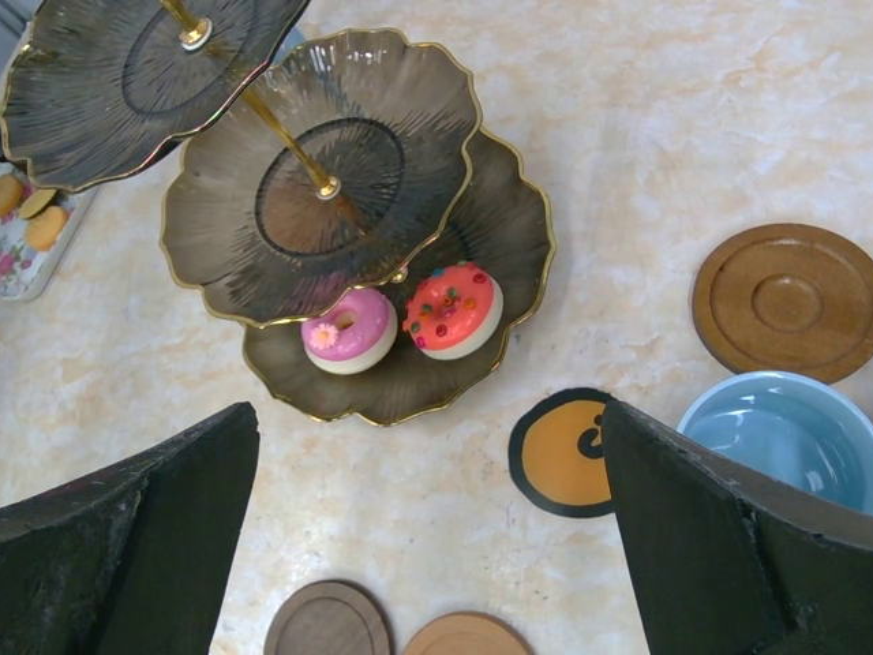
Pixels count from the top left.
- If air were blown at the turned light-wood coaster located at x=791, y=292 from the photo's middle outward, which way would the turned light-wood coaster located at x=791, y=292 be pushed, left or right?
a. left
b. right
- b
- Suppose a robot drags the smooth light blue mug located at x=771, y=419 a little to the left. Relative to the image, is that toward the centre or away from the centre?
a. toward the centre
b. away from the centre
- a
